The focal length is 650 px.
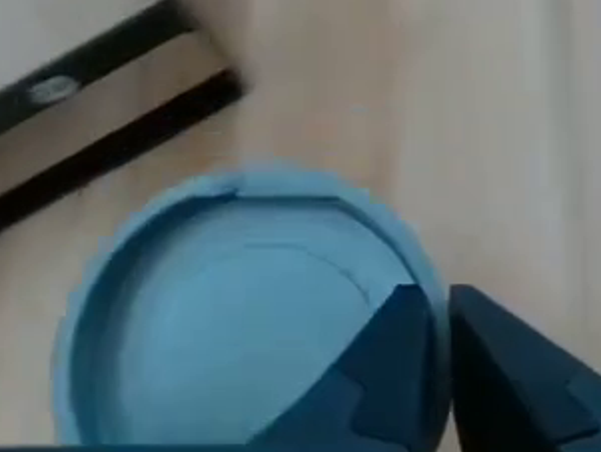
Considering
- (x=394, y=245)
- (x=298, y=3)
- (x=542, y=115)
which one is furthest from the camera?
(x=298, y=3)

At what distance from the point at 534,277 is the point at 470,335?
7.4 cm

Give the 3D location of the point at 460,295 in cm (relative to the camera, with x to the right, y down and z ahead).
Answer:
(2.5, 1.1, 10.0)

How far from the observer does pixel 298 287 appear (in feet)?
0.36

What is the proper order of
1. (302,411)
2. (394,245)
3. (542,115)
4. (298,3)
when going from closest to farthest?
(302,411) → (394,245) → (542,115) → (298,3)

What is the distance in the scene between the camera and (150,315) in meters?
0.12

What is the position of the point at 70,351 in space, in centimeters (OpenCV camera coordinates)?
(-3.8, 2.1, 11.3)

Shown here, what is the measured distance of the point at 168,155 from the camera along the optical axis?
0.19m

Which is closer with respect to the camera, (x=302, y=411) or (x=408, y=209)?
(x=302, y=411)

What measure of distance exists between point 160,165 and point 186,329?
90 mm

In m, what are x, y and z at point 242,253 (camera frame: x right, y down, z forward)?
(-0.010, 0.005, 0.113)

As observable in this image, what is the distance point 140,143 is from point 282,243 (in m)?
0.10

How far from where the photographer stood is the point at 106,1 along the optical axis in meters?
0.16

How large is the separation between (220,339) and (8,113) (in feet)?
0.30

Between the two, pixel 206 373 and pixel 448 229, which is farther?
pixel 448 229

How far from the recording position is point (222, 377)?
0.11m

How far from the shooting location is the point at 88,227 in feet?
0.64

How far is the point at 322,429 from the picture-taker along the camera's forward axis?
62mm

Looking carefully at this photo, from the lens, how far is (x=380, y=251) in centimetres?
10.7

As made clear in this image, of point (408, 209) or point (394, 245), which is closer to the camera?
point (394, 245)

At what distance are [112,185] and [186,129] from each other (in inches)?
1.08

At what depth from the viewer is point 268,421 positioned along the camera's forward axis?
0.349 feet
